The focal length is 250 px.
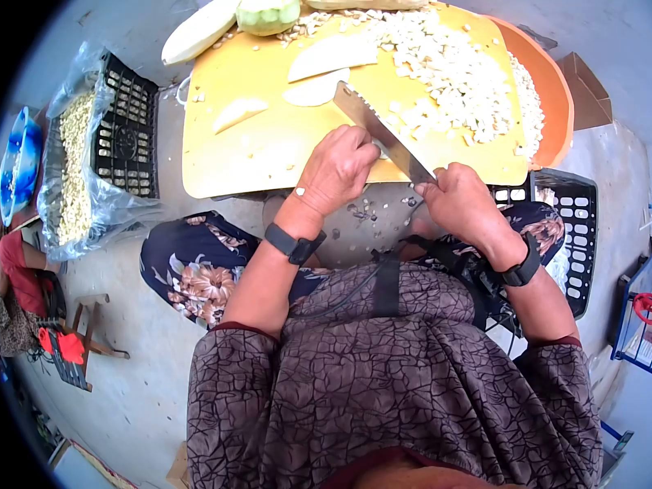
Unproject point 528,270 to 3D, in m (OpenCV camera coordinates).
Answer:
(0.195, 0.025, 0.185)

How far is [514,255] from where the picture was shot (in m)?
0.19

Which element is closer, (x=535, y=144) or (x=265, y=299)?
(x=265, y=299)

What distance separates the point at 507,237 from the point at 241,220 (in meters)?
0.61

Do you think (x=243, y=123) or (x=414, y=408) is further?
(x=243, y=123)

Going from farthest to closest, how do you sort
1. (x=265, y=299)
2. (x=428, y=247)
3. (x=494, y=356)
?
(x=428, y=247) > (x=265, y=299) > (x=494, y=356)

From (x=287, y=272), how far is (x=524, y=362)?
1.028ft

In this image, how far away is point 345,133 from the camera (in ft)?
0.93

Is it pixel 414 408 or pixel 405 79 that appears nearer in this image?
pixel 414 408

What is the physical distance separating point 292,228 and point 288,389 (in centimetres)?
18.1

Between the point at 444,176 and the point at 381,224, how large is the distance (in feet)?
1.43

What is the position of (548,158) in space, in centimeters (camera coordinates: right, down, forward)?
(74.0, -30.8, 56.2)

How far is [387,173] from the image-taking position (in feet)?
1.14

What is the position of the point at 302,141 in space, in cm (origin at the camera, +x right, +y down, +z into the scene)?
(-3.6, -14.4, 33.3)

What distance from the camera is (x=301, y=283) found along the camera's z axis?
1.271 ft

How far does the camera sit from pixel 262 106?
1.043 ft

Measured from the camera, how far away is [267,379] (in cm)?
22.6

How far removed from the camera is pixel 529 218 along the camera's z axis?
32.9 cm

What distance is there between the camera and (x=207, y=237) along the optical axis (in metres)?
0.32

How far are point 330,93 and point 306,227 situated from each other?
0.20 metres

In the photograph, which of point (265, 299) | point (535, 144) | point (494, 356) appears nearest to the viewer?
point (494, 356)

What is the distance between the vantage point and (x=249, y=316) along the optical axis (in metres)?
0.28

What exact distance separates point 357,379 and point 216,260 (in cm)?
23.0
